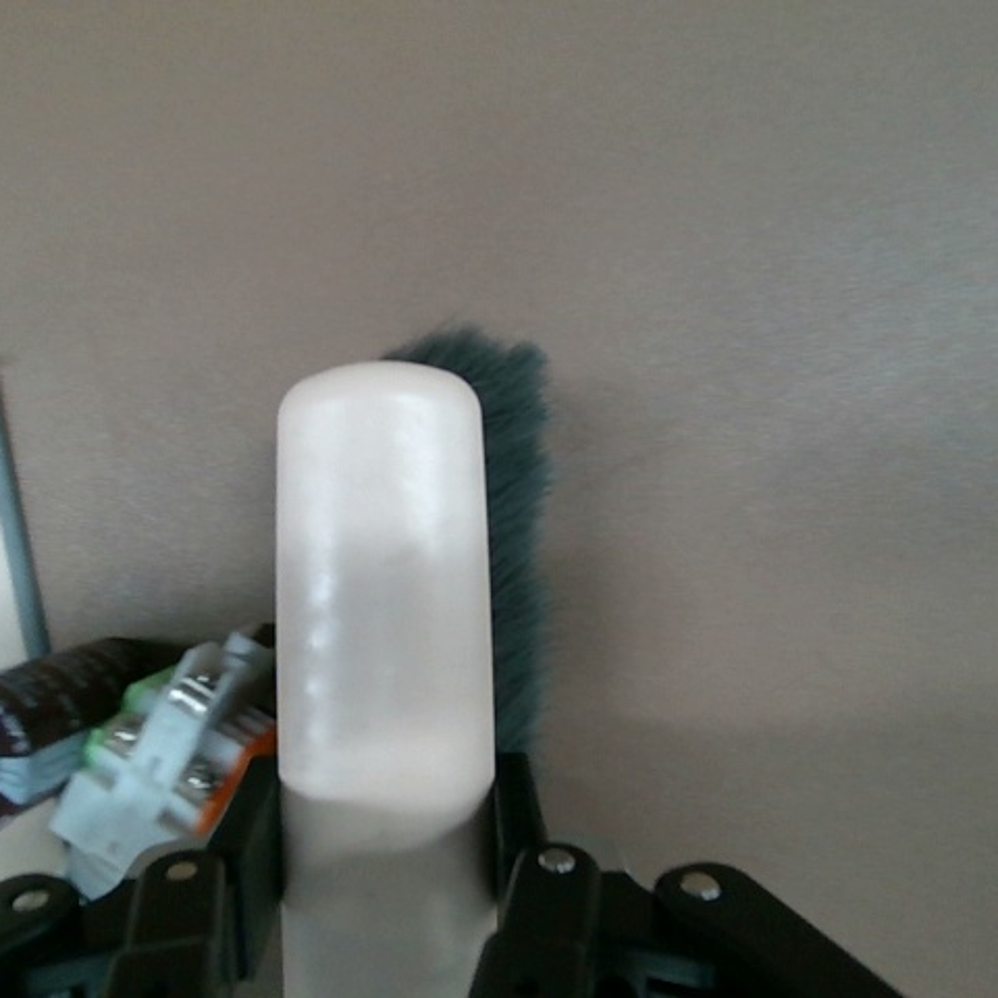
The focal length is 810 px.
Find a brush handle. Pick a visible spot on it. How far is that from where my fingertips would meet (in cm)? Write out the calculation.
Where the fingertips would meet: pixel (388, 795), depth ≈ 16.4 cm
Brush handle: pixel (387, 747), depth ≈ 13.6 cm
Forward = object depth - fingertip depth = 13.6 - 16.4 = -2.8 cm
Right of the fingertips ≈ 0.2 cm
Down from the fingertips ≈ -1.8 cm
Distance = √(forward² + right² + down²) = √((-2.8)² + 0.2² + (-1.8)²) = 3.3 cm
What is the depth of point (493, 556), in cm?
18.0
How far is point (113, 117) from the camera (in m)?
0.194
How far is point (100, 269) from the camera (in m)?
0.197
